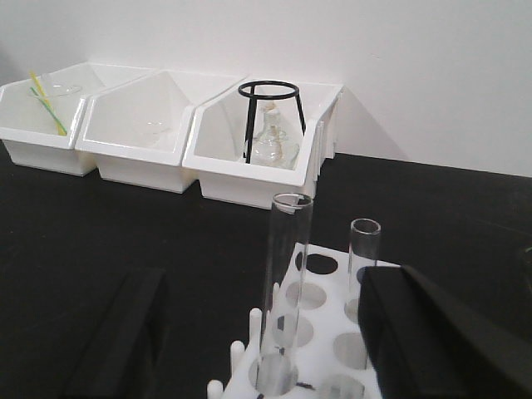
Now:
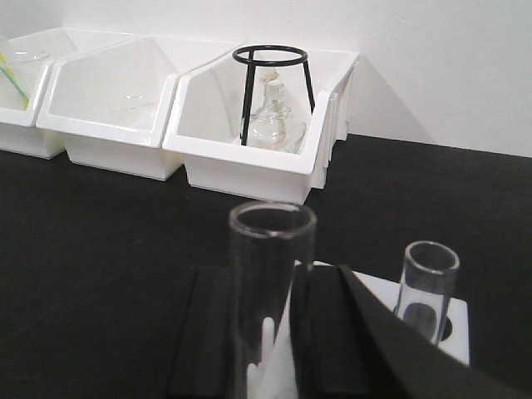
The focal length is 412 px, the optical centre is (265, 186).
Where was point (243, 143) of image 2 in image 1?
[247, 161]
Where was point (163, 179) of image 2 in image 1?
[180, 192]
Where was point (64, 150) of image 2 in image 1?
[96, 169]
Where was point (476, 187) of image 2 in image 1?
[440, 196]
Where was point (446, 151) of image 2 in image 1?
[418, 167]
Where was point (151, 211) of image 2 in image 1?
[173, 217]
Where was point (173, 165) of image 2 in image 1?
[188, 181]
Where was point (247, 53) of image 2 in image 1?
[249, 88]
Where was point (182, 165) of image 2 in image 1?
[196, 180]
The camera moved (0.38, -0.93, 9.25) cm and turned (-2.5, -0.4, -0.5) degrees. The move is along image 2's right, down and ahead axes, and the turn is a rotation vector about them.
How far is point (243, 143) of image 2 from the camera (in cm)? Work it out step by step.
Same point in image 1: (247, 161)
Lens distortion: small
With the camera's turn undone = (247, 161) rotated by (2.5, 0.4, 0.5) degrees = (250, 143)
Parallax in x = 250 - 243 = 7 px, too small to triangulate
Estimated depth: about 44.2 cm
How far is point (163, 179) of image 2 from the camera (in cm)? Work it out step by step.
Same point in image 1: (180, 192)
Lens distortion: small
With the camera's turn undone = (180, 192) rotated by (2.5, 0.4, 0.5) degrees = (183, 173)
Parallax in x = 183 - 163 = 20 px
Pixels from centre = 183 - 265 = -82 px
Depth = (focal length * move right - pixels from centre * move ahead) / parallax = (412 * 0.38 - (-82) * 9.25) / 20 = (156.56 - (-758.5)) / 20 = 915.06 / 20 = 45.8 cm
